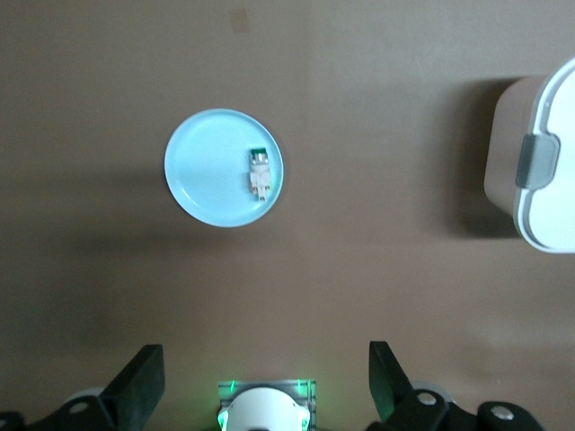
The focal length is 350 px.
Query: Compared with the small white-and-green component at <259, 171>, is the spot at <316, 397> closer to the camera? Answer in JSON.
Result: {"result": false}
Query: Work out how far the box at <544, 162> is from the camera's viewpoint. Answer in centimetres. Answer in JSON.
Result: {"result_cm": 40.1}
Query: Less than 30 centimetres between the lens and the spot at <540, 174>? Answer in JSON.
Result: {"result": false}
